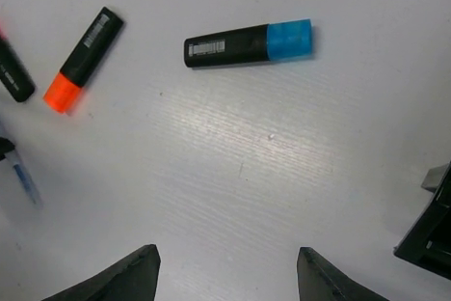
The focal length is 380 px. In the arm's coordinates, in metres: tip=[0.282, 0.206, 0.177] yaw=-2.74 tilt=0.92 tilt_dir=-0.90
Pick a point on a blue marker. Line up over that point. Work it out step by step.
Blue marker: pixel (13, 156)
Spot straight below the gripper: (302, 232)
Error right in the picture ≈ -0.302 m
Error up in the picture ≈ 0.073 m
Picture right, in the arm's axes = (cos(yaw), sin(yaw)) = (cos(-2.74), sin(-2.74)) = (-0.920, -0.391)
Picture up, in the arm's axes = (-sin(yaw), cos(yaw)) = (0.391, -0.920)
Move = error right · picture right + error up · picture up = -0.302 · (-0.920, -0.391) + 0.073 · (0.391, -0.920) = (0.306, 0.051) m
Target = tip + move = (0.282, 0.206) + (0.306, 0.051) = (0.588, 0.257) m
Length of the move = √(0.306² + 0.051²) = 0.310 m
Lined up already (within 0.02 m)? 0.310 ≥ 0.02, so no
